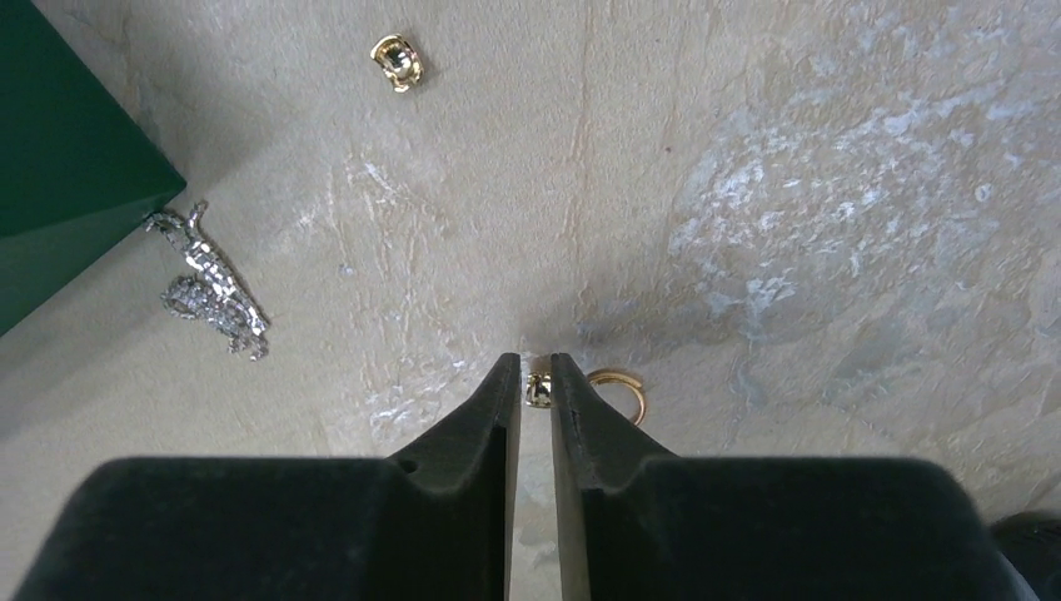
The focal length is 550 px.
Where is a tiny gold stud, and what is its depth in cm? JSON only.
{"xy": [395, 56], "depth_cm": 13.2}
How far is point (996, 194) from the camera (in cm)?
13.4
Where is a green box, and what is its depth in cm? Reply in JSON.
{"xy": [86, 174], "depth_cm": 12.7}
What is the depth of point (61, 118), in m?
0.13
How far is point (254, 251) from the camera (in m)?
0.16
